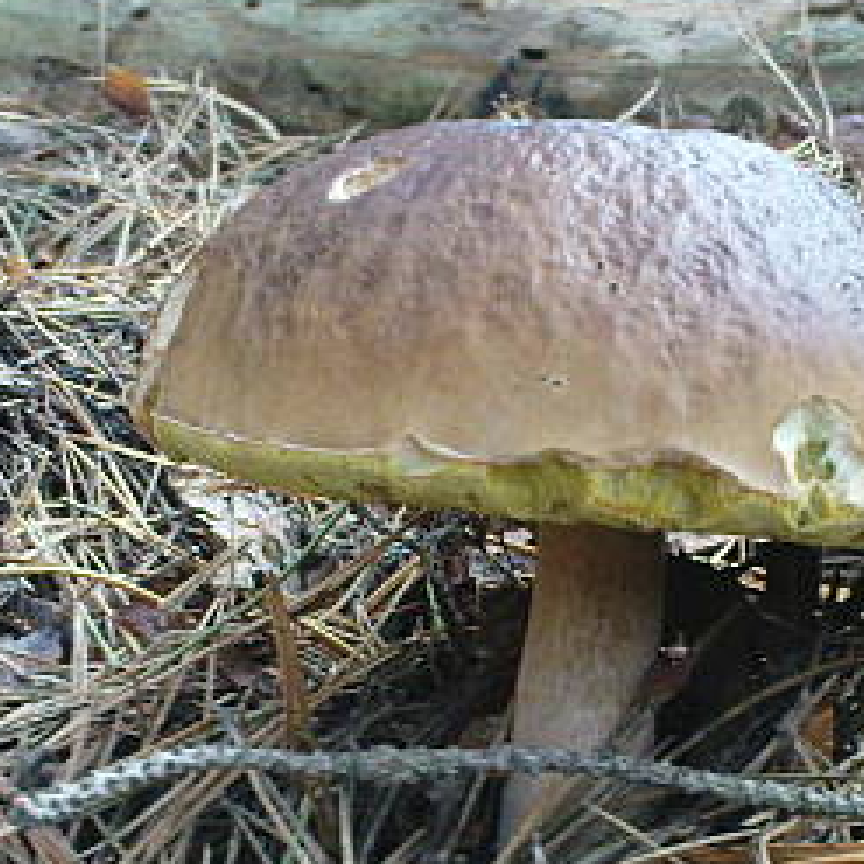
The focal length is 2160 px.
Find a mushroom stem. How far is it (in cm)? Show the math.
Location: (585, 655)
Opposite edges: (508, 841), (620, 529)
Size in the image = sqrt((620 - 508)^2 + (841 - 529)^2) = 331 px
Physical size: about 5.7 cm
Distance from the camera = focal length * physical size / size in the image = 2160 * 5.7 / 331 = 37.2 cm
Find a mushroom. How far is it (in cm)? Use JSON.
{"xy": [589, 376], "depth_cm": 30.5}
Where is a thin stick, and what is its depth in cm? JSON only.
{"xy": [687, 785], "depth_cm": 34.4}
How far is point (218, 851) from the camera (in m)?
0.381
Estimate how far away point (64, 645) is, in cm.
43.3
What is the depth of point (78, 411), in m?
0.486
